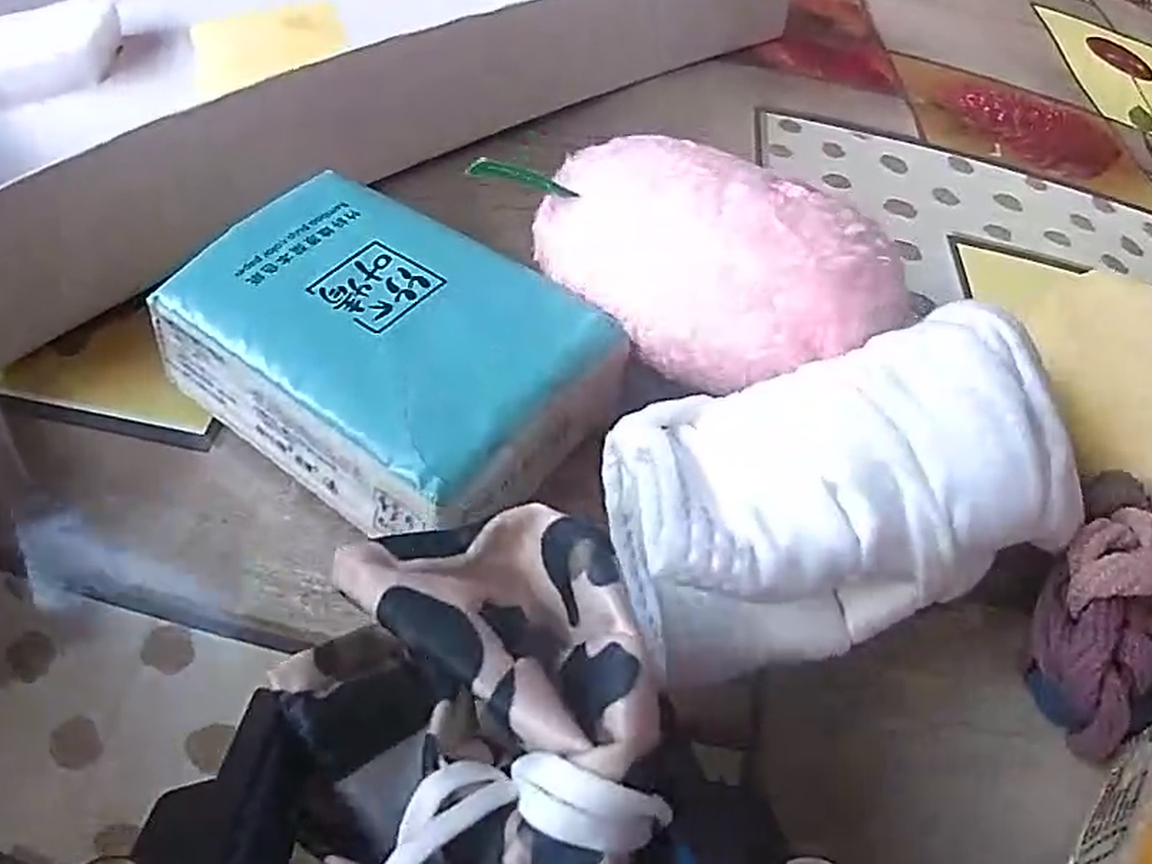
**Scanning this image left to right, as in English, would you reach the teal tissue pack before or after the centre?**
Before

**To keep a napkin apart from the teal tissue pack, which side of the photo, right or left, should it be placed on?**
Right

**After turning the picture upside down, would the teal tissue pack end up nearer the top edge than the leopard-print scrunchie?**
No

